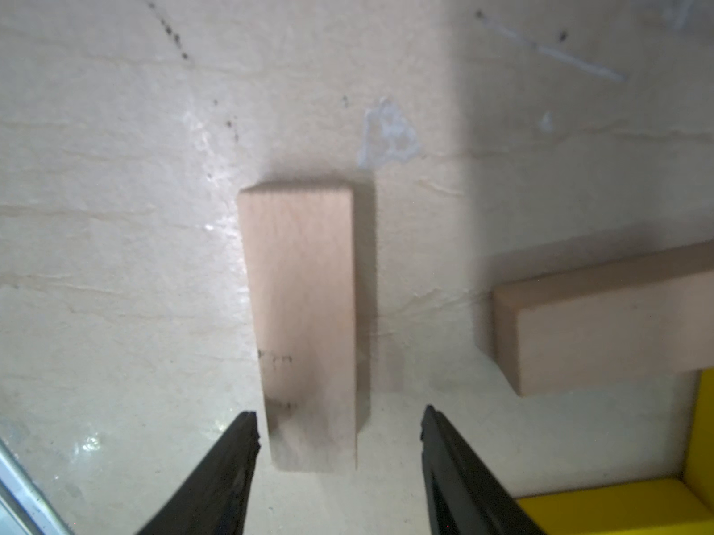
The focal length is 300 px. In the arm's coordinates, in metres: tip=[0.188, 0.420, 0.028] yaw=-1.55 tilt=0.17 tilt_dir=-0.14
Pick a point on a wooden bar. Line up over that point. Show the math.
Wooden bar: pixel (673, 310)
Spot straight below the gripper: (340, 399)
Error right in the image ≈ 0.089 m
Error up in the image ≈ 0.042 m
Image right, in the arm's axes = (cos(yaw), sin(yaw)) = (cos(-1.55), sin(-1.55)) = (0.021, -1.000)
Image up, in the arm's axes = (-sin(yaw), cos(yaw)) = (1.000, 0.021)
Move = error right · image right + error up · image up = 0.089 · (0.021, -1.000) + 0.042 · (1.000, 0.021) = (0.044, -0.088) m
Goal = tip + move = (0.188, 0.420) + (0.044, -0.088) = (0.232, 0.332) m
Distance to move = √(0.044² + (-0.088)²) = 0.098 m
Lined up already (within 0.02 m)? 0.098 ≥ 0.02, so no
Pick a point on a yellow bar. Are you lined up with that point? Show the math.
Yellow bar: pixel (649, 508)
Spot straight below the gripper: (340, 399)
Error right in the image ≈ 0.112 m
Error up in the image ≈ -0.033 m
Image right, in the arm's axes = (cos(yaw), sin(yaw)) = (cos(-1.55), sin(-1.55)) = (0.021, -1.000)
Image up, in the arm's axes = (-sin(yaw), cos(yaw)) = (1.000, 0.021)
Move = error right · image right + error up · image up = 0.112 · (0.021, -1.000) + (-0.033) · (1.000, 0.021) = (-0.031, -0.113) m
Goal = tip + move = (0.188, 0.420) + (-0.031, -0.113) = (0.157, 0.307) m
Distance to move = √((-0.031)² + (-0.113)²) = 0.117 m
Lined up (within 0.02 m)? 0.117 ≥ 0.02, so no
